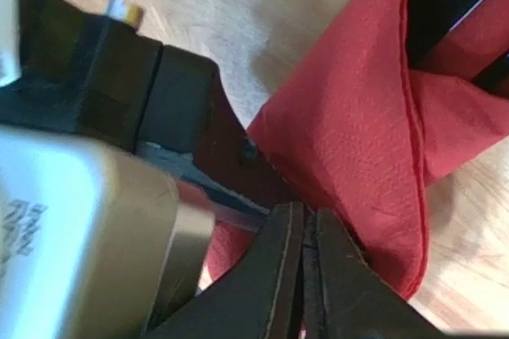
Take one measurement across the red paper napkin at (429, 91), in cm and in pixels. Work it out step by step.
Actual size ≈ 4.7 cm
Endpoints: (338, 16), (493, 143)
Size in pixels = √((493 - 338)² + (143 - 16)²) = 200 px
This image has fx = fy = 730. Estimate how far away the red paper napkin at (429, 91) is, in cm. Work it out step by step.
Distance from the camera = focal length · actual size / size in pixels = 730 · 4.7 / 200 = 17.2 cm
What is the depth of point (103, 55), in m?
0.14
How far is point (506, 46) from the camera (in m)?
0.15
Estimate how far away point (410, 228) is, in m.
0.19
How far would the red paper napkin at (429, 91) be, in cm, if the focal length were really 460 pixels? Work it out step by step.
Distance from the camera = focal length · actual size / size in pixels = 460 · 4.7 / 200 = 10.8 cm
